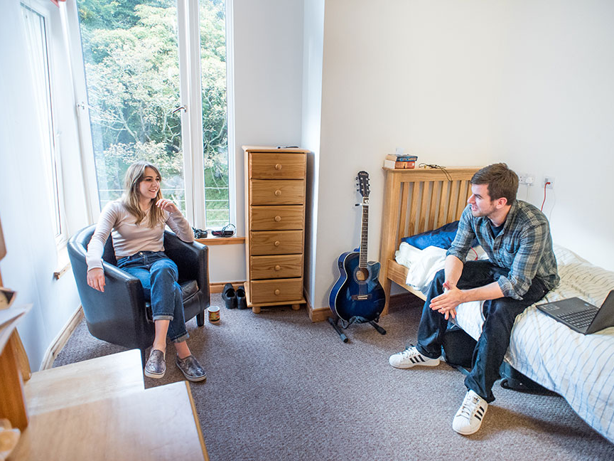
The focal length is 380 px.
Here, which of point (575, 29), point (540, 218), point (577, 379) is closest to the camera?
point (577, 379)

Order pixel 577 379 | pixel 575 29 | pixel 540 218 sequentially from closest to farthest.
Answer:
pixel 577 379
pixel 540 218
pixel 575 29

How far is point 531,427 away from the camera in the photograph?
1.76 meters

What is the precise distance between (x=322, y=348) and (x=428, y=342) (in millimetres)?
639

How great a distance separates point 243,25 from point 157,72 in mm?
700

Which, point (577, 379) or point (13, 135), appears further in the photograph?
point (13, 135)

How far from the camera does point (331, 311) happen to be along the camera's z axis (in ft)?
8.91

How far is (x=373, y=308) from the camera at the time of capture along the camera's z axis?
2540mm

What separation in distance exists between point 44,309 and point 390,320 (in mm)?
2123

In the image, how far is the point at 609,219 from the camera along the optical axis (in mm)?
2263

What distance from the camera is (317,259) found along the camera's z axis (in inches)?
103

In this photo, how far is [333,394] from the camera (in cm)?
195

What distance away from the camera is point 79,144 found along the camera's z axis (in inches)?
107

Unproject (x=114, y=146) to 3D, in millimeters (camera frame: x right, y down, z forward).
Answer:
(-1419, -615, 2827)

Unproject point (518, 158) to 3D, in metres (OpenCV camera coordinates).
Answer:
(1.56, -0.53, 2.77)

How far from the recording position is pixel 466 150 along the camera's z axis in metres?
2.80

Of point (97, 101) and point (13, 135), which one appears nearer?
point (13, 135)

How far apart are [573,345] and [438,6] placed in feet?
7.03

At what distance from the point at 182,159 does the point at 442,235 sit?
6.58 feet

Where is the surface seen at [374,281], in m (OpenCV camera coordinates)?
(0.45, 0.34, 2.55)

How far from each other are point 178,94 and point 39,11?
0.89 meters

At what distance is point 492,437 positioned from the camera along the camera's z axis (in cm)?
171

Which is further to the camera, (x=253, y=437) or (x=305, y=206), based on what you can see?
(x=305, y=206)
